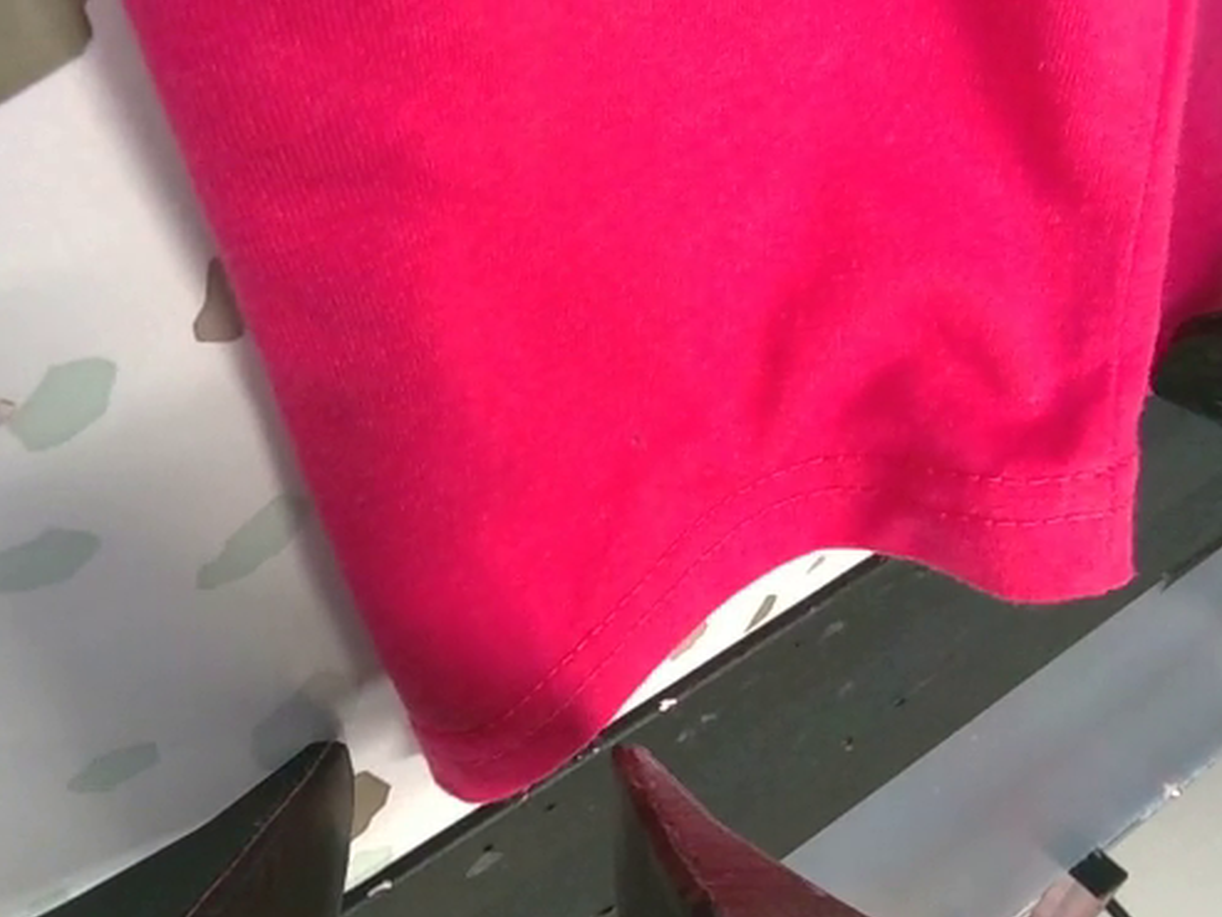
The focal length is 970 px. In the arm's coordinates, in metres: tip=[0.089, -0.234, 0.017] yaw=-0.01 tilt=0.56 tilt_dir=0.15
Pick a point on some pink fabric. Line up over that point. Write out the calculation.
Pink fabric: at (658, 298)
Going straight down, the gripper lands at: (475, 757)
Gap right in the image ≈ 0.031 m
Gap up in the image ≈ 0.065 m
Image right, in the arm's axes = (cos(yaw), sin(yaw)) = (cos(-0.01), sin(-0.01)) = (1.000, -0.010)
Image up, in the arm's axes = (-sin(yaw), cos(yaw)) = (0.010, 1.000)
Move = gap right × image right + gap up × image up = 0.031 × (1.000, -0.010) + 0.065 × (0.010, 1.000) = (0.032, 0.065) m
New position = tip + move = (0.089, -0.234) + (0.032, 0.065) = (0.121, -0.169) m
Length of the move = √(0.032² + 0.065²) = 0.072 m
Lined up before moving (within 0.02 m)? 0.072 ≥ 0.02, so no
